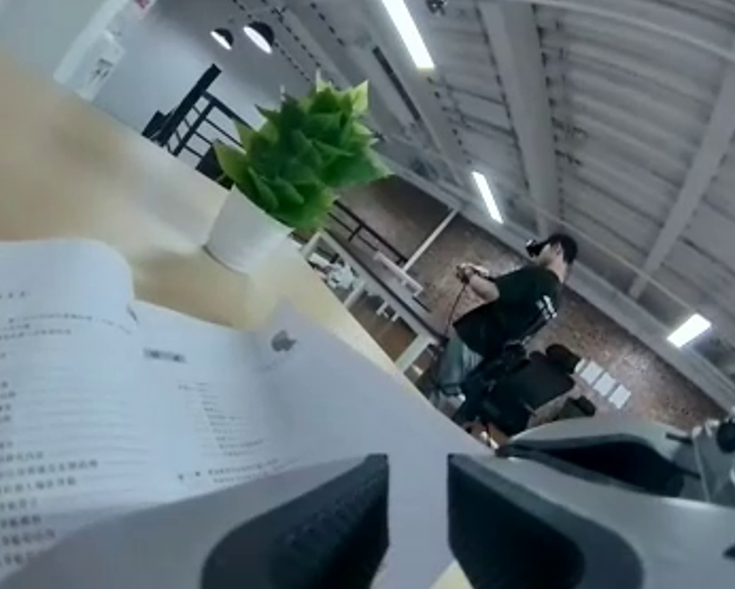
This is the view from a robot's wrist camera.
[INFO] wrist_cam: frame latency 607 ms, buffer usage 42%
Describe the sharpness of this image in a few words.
Somewhat soft and slightly blurry.
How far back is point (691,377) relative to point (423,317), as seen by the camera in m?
1.26
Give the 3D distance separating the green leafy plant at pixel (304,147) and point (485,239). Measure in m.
4.41
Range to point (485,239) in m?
4.37
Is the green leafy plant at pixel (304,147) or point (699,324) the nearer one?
green leafy plant at pixel (304,147)
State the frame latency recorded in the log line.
The frame latency is 607 ms.
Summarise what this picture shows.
A tilted view past dark gripper fingers shows an open book and a potted green plant on a light wooden table, with a person in dark clothes and a headset standing in a large room with a brick wall.
